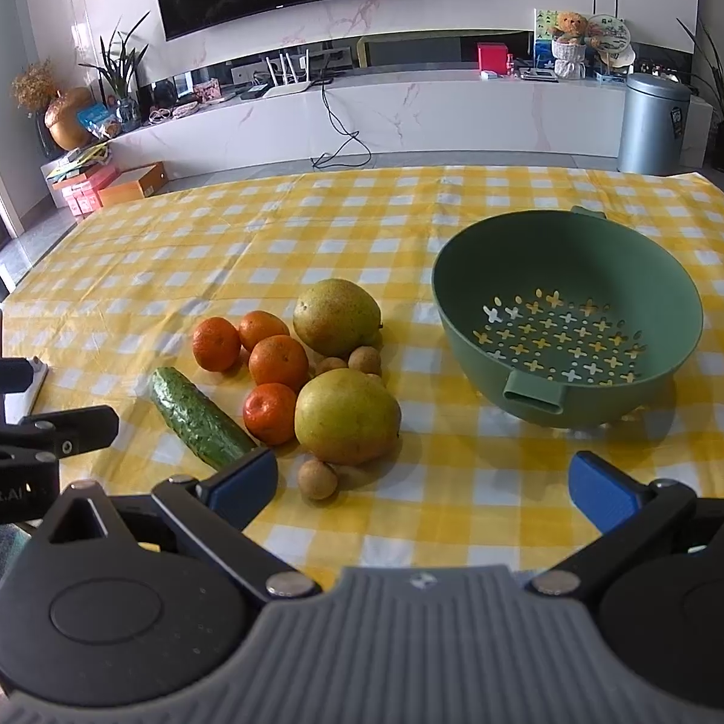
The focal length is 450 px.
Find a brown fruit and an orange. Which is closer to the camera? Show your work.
Brown fruit: at (315, 480), depth ≈ 26.9 cm
Orange: at (214, 338), depth ≈ 34.5 cm
Comparison: 26.9 < 34.5
Answer: brown fruit
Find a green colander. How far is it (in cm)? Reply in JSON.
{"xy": [570, 318], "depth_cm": 38.8}
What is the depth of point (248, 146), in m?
1.729
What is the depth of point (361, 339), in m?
0.347
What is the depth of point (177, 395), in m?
0.304
